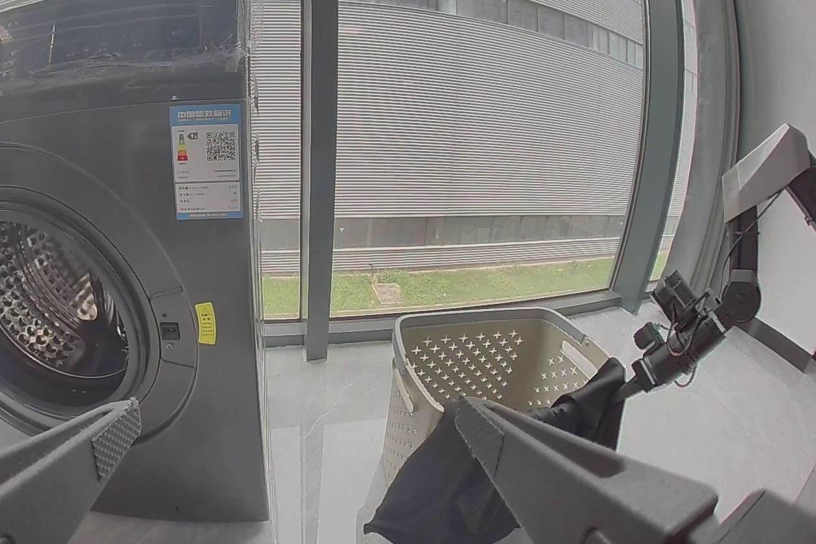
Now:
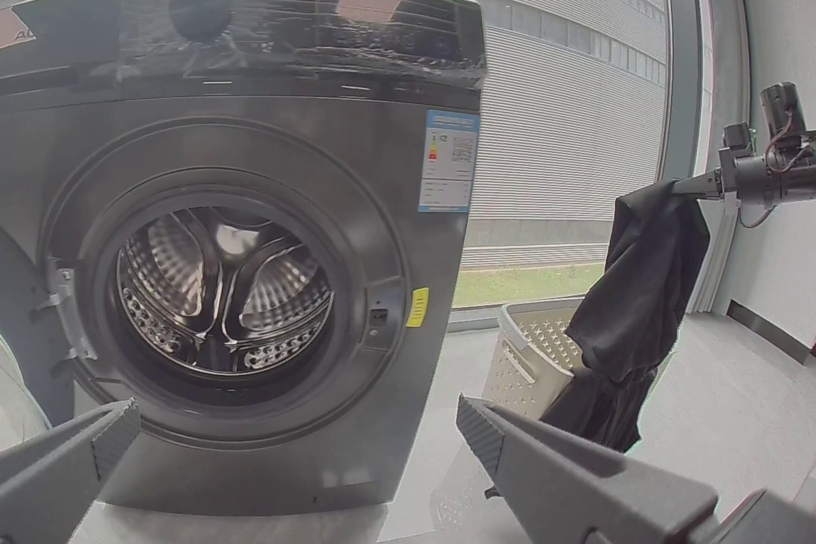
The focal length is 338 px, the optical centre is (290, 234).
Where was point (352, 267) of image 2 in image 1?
[130, 278]
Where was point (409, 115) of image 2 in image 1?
[147, 116]
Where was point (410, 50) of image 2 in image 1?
[138, 47]
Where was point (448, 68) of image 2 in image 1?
[181, 56]
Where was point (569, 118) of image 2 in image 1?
[522, 104]
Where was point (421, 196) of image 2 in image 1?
[178, 202]
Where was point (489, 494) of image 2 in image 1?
[366, 529]
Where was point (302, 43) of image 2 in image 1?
[39, 65]
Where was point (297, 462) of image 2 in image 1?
[143, 468]
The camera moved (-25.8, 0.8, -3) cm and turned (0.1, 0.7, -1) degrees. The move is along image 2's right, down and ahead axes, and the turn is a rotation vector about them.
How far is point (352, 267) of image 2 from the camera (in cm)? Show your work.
Same point in image 1: (130, 278)
Lens distortion: too large to triangulate
Estimated depth: about 38.7 cm
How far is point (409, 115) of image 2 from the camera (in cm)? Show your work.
Same point in image 1: (147, 116)
Lens distortion: too large to triangulate
Estimated depth: about 32.5 cm
